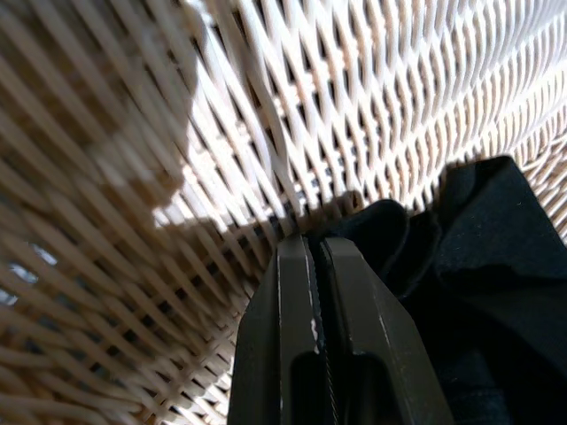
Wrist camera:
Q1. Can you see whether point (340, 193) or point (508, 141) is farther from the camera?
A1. point (508, 141)

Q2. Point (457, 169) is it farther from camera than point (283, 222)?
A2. yes

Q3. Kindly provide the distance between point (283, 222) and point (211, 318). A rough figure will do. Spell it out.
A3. four centimetres

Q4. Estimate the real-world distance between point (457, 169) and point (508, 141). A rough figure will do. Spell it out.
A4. four centimetres

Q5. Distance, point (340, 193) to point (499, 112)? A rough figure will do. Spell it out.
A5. ten centimetres

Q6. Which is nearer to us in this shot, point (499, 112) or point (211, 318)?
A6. point (211, 318)

